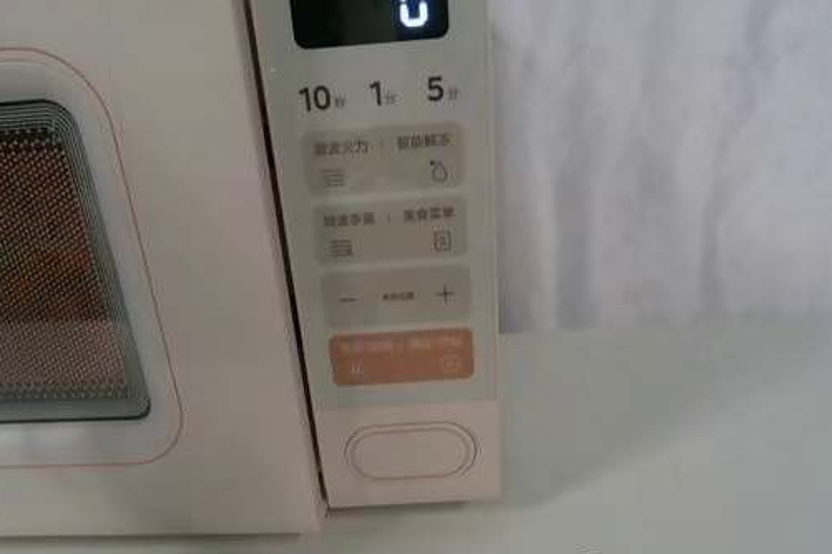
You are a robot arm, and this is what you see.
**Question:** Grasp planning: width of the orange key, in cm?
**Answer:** 2.3 cm.

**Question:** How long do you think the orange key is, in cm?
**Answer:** 5.9 cm.

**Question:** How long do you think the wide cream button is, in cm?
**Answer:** 5.8 cm.

